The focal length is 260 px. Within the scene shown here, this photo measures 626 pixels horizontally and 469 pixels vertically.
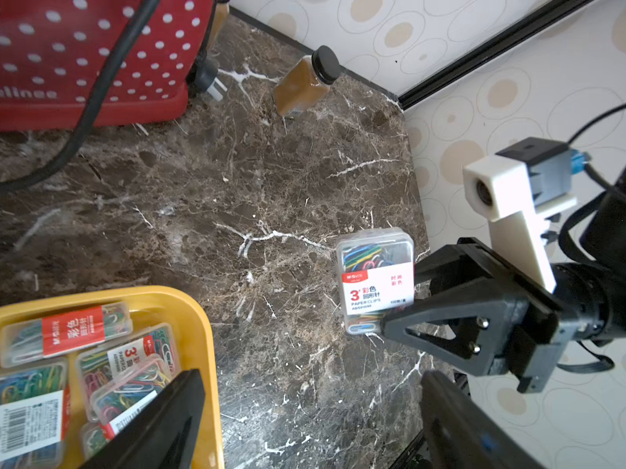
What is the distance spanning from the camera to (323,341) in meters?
0.399

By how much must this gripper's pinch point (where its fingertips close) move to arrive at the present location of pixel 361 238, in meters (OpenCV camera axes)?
(0.033, -0.048, 0.083)

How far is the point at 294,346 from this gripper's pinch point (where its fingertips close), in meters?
0.287

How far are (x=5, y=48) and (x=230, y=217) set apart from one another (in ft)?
0.697

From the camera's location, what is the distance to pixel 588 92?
515 millimetres

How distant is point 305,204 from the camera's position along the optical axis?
1.382 feet

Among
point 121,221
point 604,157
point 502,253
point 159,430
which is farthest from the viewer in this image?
point 604,157

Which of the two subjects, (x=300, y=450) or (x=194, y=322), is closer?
(x=194, y=322)

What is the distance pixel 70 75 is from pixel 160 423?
23.5 cm

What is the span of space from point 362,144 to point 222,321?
42.8cm

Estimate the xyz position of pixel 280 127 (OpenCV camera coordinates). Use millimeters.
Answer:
(-51, -158, 414)

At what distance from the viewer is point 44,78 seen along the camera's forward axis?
0.180 meters

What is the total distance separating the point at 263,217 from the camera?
1.198ft

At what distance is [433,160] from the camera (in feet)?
2.398

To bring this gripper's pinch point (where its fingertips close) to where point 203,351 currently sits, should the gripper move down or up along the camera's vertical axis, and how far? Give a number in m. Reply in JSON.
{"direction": "down", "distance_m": 0.047}

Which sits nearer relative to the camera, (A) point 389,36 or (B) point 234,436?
(B) point 234,436

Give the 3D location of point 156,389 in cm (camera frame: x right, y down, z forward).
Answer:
(-12.7, 11.7, 21.1)

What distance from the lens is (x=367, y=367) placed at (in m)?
0.455

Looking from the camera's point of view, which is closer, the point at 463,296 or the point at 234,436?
the point at 463,296

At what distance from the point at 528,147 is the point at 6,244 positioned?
37.6 centimetres

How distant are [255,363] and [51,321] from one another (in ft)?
0.667

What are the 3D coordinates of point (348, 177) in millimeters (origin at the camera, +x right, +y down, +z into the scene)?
(68, -103, 509)

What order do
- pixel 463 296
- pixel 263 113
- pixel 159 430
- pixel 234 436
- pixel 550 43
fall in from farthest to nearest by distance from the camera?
pixel 550 43 > pixel 263 113 > pixel 234 436 > pixel 463 296 > pixel 159 430

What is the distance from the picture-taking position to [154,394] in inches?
8.09

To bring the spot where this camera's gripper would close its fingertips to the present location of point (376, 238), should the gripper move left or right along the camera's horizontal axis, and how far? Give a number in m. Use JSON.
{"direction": "right", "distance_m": 0.044}

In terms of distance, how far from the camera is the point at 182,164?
0.997 feet

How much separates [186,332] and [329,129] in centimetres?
39.8
